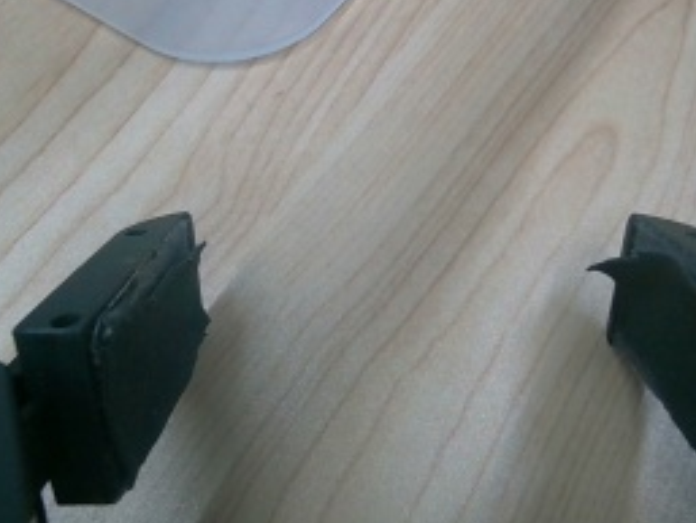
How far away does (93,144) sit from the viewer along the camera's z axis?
0.398ft

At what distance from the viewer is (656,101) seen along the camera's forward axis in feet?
0.405

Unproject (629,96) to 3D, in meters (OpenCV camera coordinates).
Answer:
(0.061, -0.036, 0.124)

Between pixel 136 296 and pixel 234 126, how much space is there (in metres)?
0.060

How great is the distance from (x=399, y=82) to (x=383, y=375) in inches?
2.52

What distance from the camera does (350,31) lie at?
0.133 meters

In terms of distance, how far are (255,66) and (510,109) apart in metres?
0.056

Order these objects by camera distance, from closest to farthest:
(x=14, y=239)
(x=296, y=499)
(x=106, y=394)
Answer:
(x=106, y=394), (x=296, y=499), (x=14, y=239)

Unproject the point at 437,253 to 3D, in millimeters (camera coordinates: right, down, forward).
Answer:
(17, -2, 109)

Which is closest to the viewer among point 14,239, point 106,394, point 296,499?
point 106,394

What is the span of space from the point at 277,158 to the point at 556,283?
5.9 cm

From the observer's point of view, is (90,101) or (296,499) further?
(90,101)

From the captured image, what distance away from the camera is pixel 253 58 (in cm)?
13.0

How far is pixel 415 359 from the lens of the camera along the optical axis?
0.101 metres

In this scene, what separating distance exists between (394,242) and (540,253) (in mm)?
27

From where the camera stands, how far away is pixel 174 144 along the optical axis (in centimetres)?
12.1

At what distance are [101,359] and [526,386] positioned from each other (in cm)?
6.7

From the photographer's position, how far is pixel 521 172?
0.383 feet

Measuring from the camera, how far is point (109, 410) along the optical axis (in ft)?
0.214

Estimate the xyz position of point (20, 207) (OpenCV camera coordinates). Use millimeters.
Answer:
(-64, -11, 116)

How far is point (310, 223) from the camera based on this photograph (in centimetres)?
11.3

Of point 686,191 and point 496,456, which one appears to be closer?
point 496,456

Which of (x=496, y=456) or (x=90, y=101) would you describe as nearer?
(x=496, y=456)
